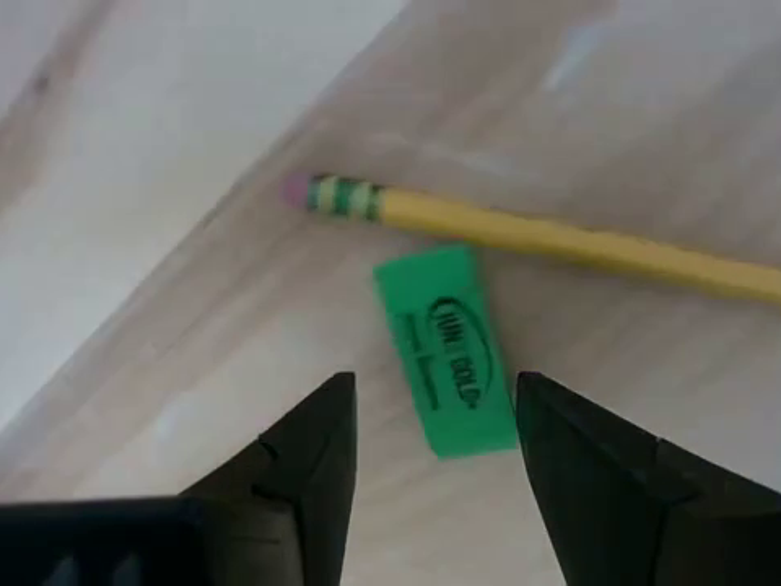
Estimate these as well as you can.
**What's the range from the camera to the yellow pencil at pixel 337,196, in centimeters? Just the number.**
11.2

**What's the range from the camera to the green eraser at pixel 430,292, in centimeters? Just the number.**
11.0

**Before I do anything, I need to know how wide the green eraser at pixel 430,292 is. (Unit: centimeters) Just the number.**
2.1

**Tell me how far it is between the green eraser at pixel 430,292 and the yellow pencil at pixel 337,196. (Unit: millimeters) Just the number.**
28

